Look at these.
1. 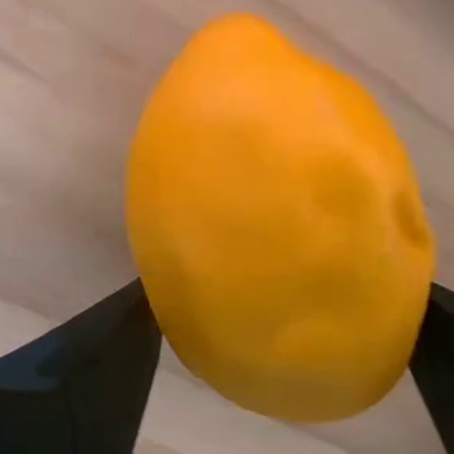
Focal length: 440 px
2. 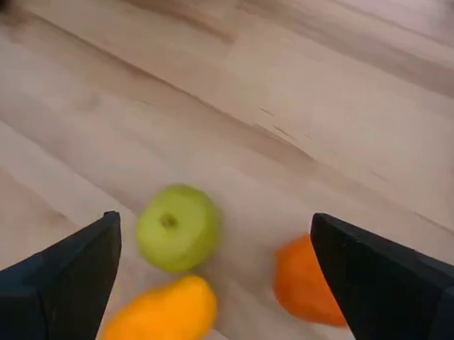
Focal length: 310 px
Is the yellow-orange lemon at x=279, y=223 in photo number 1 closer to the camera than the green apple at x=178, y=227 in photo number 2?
Yes.
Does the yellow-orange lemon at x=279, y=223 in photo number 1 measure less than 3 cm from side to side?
No.
